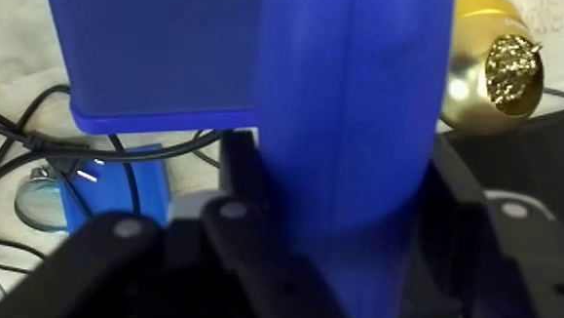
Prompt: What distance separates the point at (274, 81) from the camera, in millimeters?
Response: 136 millimeters.

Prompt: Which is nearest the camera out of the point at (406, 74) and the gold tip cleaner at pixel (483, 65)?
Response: The point at (406, 74).

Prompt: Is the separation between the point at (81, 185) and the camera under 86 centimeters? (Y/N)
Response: Y.

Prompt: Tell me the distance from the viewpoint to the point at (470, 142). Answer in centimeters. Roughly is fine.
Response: 51 centimeters.

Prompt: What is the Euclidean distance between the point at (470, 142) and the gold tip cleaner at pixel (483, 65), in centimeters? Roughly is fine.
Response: 11 centimeters.

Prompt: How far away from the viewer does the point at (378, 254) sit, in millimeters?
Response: 155 millimeters.

